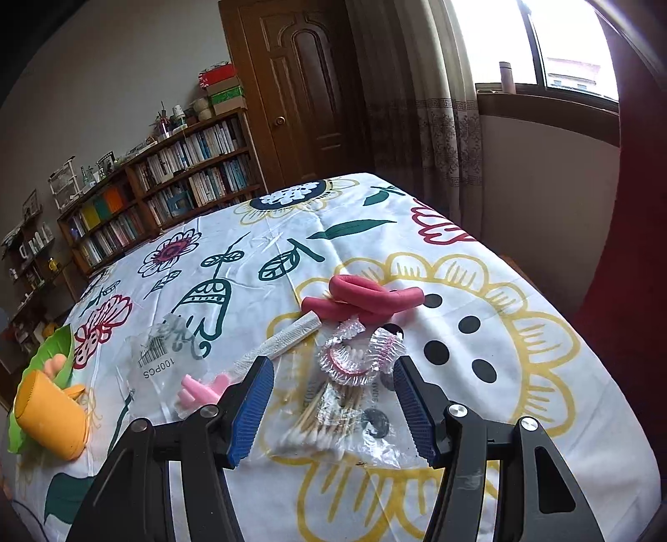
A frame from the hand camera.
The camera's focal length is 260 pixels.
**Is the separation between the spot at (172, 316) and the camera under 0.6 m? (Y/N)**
Y.

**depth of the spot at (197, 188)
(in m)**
1.343 m.

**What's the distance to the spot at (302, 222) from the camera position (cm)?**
36.5 cm.

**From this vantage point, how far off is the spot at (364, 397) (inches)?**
6.0 in.

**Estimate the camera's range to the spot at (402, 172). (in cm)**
142.1 cm.

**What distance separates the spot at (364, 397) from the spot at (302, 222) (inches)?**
11.0 in.

